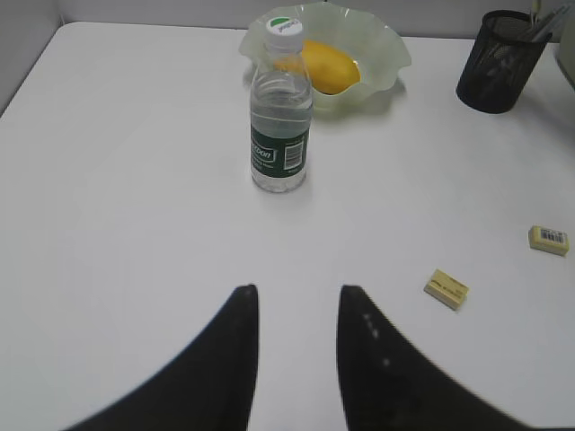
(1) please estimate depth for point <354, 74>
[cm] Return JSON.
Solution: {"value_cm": 56.3}
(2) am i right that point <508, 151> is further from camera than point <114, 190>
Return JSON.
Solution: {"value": true}
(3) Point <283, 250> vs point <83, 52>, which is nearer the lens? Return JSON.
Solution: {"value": "point <283, 250>"}
